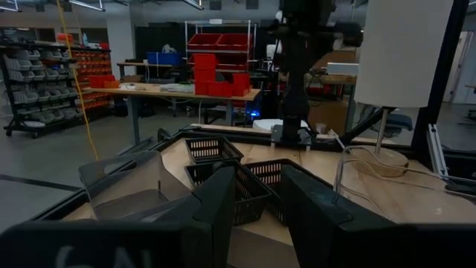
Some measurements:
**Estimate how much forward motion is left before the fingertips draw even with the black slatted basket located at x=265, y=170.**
0.345 m

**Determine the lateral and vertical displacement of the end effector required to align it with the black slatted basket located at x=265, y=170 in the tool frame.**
right by 0.040 m, then down by 0.179 m

